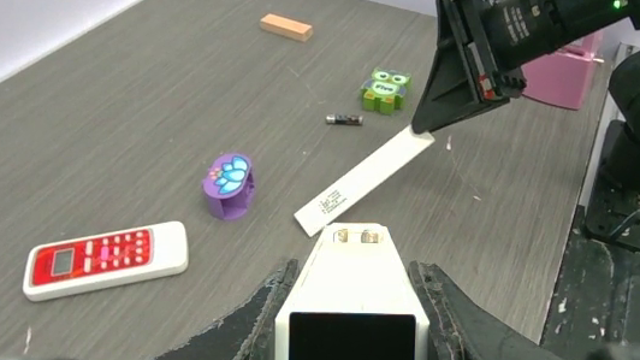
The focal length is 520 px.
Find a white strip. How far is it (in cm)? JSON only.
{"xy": [408, 143], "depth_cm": 49.1}
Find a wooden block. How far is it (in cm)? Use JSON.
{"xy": [277, 24], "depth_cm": 75.4}
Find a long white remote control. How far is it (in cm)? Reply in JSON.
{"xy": [89, 264], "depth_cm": 44.7}
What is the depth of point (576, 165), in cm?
58.3
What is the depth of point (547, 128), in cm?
62.7
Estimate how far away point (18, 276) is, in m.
0.46
